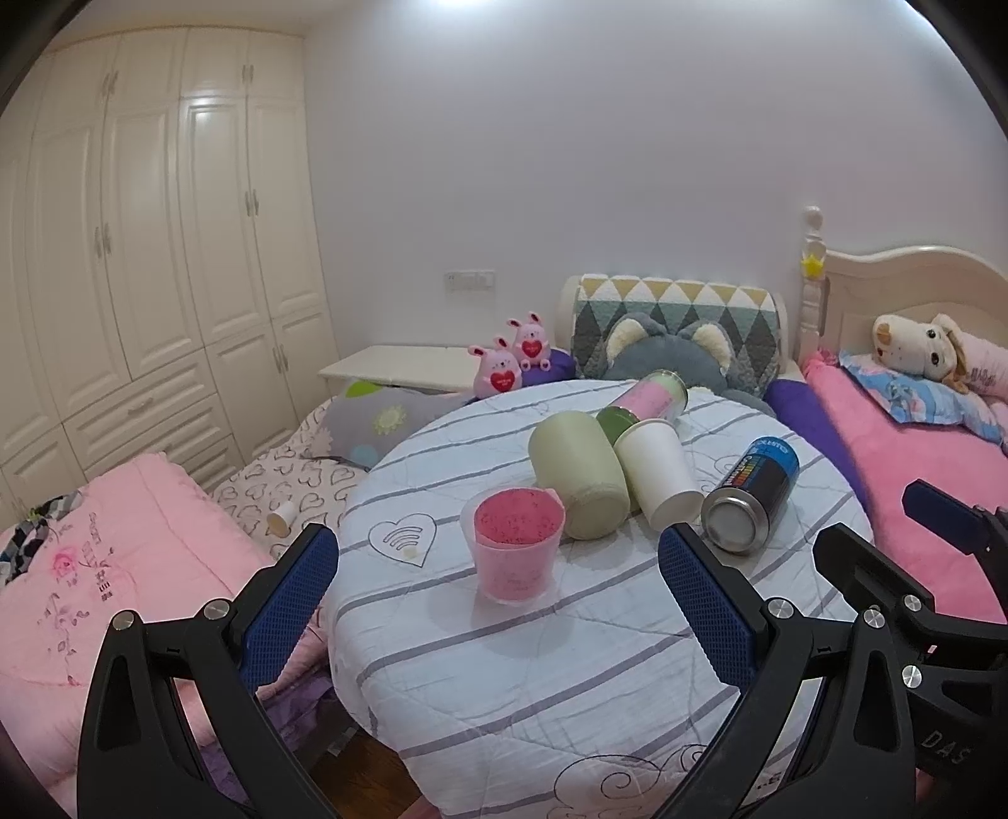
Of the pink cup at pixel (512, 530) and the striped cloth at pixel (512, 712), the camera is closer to the striped cloth.
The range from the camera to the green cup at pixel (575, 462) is 13 in.
